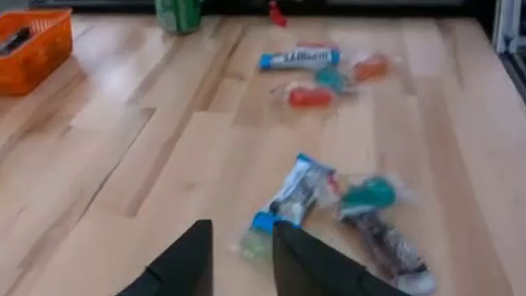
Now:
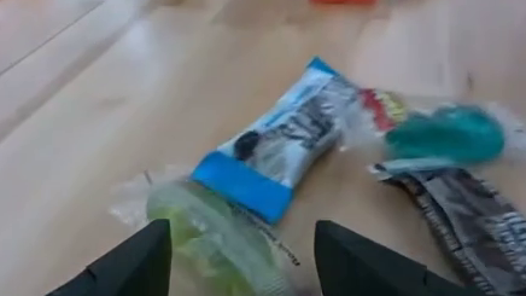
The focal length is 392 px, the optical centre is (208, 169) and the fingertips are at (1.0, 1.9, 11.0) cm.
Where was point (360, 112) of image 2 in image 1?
[326, 185]
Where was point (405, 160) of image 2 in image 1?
[349, 208]
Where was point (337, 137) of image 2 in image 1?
[315, 199]
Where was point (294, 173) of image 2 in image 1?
[299, 218]
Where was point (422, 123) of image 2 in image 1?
[356, 189]
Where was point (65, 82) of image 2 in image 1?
[159, 172]
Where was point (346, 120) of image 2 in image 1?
[319, 189]
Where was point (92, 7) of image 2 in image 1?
[150, 114]
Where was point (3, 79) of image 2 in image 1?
[117, 173]
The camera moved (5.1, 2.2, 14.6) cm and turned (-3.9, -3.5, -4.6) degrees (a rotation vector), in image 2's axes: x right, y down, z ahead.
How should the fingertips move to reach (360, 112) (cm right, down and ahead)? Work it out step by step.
In image 1: (326, 185)
Lens distortion: small
With the camera's turn undone = (326, 185) rotated by (3.9, 3.5, 4.6) degrees = (352, 169)
Shift in y = 169 − 112 = 57 px
Pixels from centre = 169 − 169 = 0 px
Depth = (focal length × move down − pixels from centre × move ahead) ÷ shift = (392 × 2.2 − 0 × 14.6) ÷ 57 = (862.4 − 0) ÷ 57 = 862.4 ÷ 57 = 15.1 cm
Right of the camera = (x − centre x) × depth ÷ focal length = (360 − 208) × 15.1 ÷ 392 = 5.9 cm
Down from the camera = (y − centre y) × depth ÷ focal length = (112 − 169) × 15.1 ÷ 392 = -2.2 cm
Offset = (right, down, depth) − fingertips = (5.9, -2.2, 15.1) − (1.0, 1.9, 11.0) = (4.9, -4.1, 4.1) cm
Between the fingers? no
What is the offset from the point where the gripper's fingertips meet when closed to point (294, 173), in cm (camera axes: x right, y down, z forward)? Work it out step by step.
In image 1: (299, 218)
Lens distortion: small
With the camera's turn undone = (299, 218) rotated by (3.9, 3.5, 4.6) degrees = (321, 200)
Shift in x = 321 − 294 = 27 px
Pixels from centre = 321 − 208 = 113 px
Depth = (focal length × move right − pixels from centre × move ahead) ÷ shift = (392 × 5.1 − 113 × 14.6) ÷ 27 = (1999.2 − 1649.8) ÷ 27 = 349.4 ÷ 27 = 12.9 cm
Right of the camera = (x − centre x) × depth ÷ focal length = (294 − 208) × 12.9 ÷ 392 = 2.8 cm
Down from the camera = (y − centre y) × depth ÷ focal length = (173 − 169) × 12.9 ÷ 392 = 0.1 cm
Offset = (right, down, depth) − fingertips = (2.8, 0.1, 12.9) − (1.0, 1.9, 11.0) = (1.8, -1.8, 1.9) cm
Between the fingers? no
